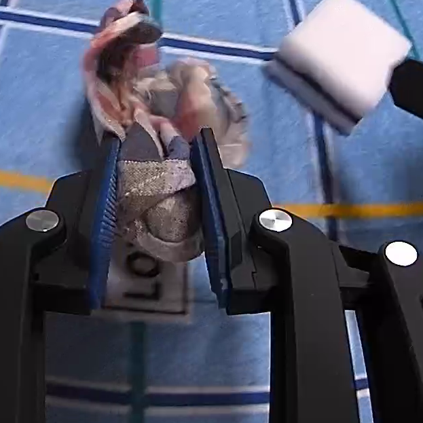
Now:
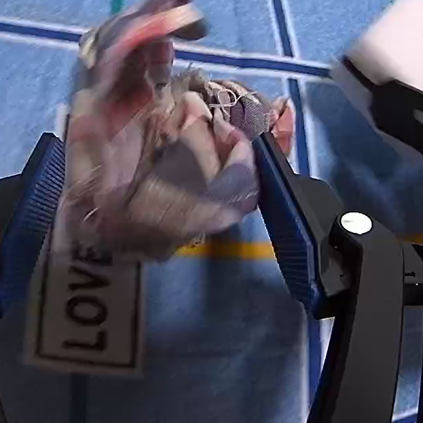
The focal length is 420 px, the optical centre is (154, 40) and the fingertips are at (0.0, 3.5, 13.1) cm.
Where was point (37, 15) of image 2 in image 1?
[87, 14]
